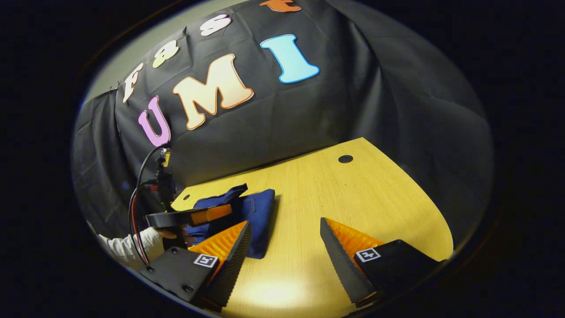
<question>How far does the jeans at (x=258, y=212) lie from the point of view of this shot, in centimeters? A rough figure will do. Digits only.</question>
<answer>35</answer>
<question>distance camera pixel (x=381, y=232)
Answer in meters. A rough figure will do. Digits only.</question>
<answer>0.20</answer>
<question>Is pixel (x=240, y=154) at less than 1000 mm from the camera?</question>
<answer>yes</answer>
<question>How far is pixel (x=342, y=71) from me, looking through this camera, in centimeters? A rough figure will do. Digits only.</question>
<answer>42</answer>
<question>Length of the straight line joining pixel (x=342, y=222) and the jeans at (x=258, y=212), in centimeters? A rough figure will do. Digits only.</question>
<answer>22</answer>
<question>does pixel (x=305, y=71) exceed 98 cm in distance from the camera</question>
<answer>no</answer>
